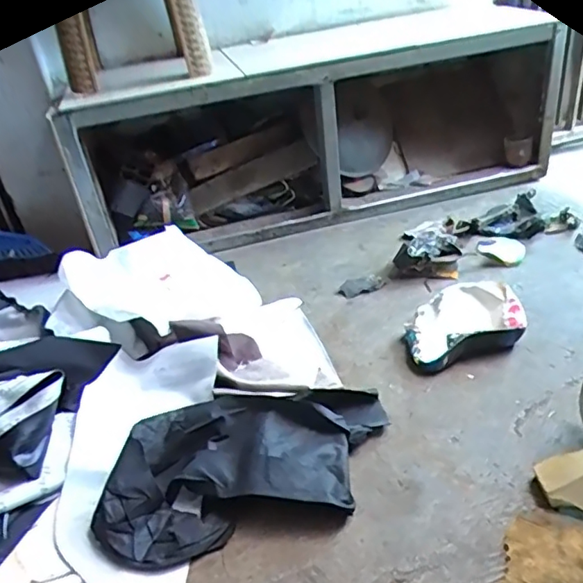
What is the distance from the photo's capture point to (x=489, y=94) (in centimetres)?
162.6

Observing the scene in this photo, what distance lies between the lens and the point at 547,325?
3.308ft

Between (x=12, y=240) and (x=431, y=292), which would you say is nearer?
(x=431, y=292)

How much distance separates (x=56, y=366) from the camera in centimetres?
84.0

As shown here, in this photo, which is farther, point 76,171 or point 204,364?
point 76,171

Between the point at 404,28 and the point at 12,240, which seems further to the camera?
the point at 404,28

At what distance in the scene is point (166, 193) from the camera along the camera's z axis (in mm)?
1405

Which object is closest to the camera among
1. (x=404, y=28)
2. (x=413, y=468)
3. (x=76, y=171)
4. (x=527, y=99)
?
(x=413, y=468)

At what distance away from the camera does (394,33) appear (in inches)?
63.19

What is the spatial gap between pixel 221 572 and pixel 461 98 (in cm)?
142.9

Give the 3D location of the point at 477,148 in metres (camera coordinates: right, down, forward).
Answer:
(0.555, -0.427, 1.643)

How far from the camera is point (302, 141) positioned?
147.7 cm

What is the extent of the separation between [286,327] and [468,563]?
0.534 m

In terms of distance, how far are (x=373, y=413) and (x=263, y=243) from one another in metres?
0.659

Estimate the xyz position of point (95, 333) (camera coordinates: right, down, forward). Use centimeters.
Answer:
(-33.9, 7.3, 95.5)

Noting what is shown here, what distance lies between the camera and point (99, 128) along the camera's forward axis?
4.163 ft

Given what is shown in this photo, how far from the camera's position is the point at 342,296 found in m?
1.165

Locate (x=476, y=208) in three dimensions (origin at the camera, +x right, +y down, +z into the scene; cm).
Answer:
(46.9, -21.0, 139.9)

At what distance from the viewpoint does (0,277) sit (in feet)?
4.366

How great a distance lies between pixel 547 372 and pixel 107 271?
833 mm

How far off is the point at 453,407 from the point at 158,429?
451 millimetres

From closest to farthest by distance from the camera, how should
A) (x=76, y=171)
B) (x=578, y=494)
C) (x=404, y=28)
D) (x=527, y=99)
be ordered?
1. (x=578, y=494)
2. (x=76, y=171)
3. (x=527, y=99)
4. (x=404, y=28)

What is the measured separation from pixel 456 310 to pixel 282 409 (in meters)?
0.392
